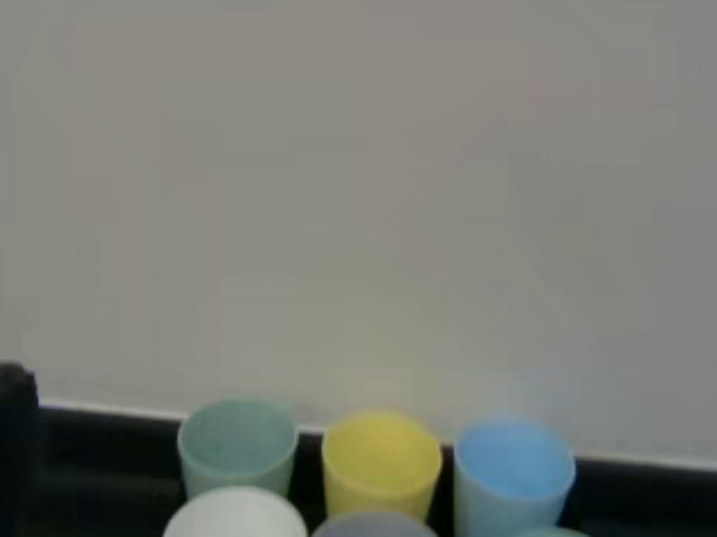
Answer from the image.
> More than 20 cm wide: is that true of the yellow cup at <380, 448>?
No.
